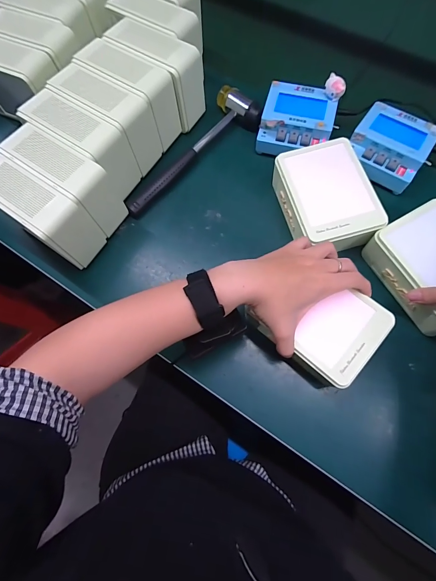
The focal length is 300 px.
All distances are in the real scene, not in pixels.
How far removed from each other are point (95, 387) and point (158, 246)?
0.738 feet

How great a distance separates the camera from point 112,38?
423 mm

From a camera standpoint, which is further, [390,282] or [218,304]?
[390,282]

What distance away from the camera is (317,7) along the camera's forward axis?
67.0 centimetres

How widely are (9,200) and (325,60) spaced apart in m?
0.560

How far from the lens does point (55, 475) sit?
218 millimetres

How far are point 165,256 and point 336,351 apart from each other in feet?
0.839

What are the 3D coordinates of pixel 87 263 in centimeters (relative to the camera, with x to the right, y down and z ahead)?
(-18.3, -3.8, 42.5)

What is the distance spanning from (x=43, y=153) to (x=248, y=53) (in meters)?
0.416

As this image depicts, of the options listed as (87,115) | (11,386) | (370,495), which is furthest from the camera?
(87,115)

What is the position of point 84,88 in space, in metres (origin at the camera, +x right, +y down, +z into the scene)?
(-0.173, -0.263, 0.393)

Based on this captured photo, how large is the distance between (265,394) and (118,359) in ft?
0.655

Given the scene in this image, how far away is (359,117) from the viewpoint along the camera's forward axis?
1.450 ft

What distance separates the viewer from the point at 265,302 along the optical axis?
0.985ft

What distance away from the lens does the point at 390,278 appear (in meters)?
0.375

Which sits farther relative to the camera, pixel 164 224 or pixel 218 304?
pixel 164 224

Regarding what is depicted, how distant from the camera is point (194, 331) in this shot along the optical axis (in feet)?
1.001

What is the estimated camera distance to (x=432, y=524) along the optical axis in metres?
0.326

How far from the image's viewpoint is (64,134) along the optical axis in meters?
0.376

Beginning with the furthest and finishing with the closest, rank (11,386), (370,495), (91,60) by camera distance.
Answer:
(91,60) > (370,495) > (11,386)

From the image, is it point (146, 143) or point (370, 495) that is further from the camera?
point (146, 143)

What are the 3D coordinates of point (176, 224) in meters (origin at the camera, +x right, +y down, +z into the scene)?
(-0.060, -0.097, 0.441)

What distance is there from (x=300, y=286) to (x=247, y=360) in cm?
13.7
